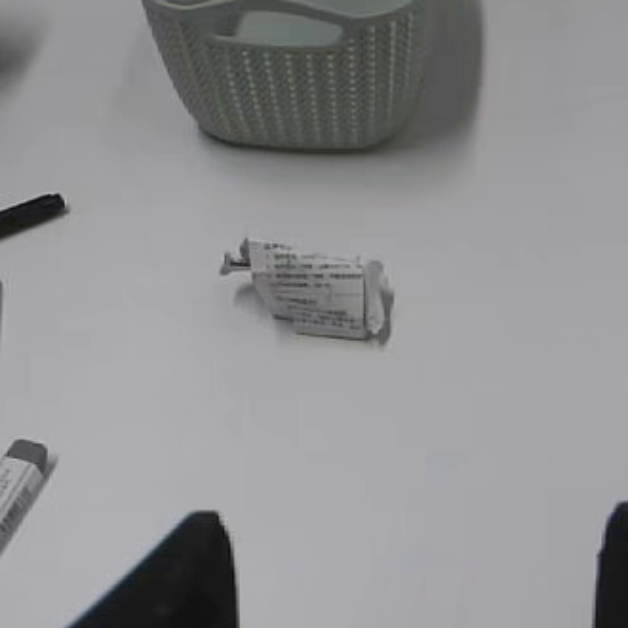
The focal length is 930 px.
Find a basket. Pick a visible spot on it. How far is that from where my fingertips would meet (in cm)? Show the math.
Where the fingertips would meet: pixel (421, 581), depth ≈ 12.1 cm
Basket: pixel (295, 50), depth ≈ 46.3 cm
Forward = object depth − fingertip depth = 46.3 − 12.1 = 34.2 cm
Right of the fingertips ≈ -6.5 cm
Down from the fingertips ≈ -19.1 cm
Straight-line distance = √(forward² + right² + down²) = √(34.2² + (-6.5)² + (-19.1)²) = 39.7 cm
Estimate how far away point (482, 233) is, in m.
0.492
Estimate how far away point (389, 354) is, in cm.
43.9
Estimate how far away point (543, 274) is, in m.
0.473
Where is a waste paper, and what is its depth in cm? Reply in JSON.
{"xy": [314, 288], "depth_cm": 42.4}
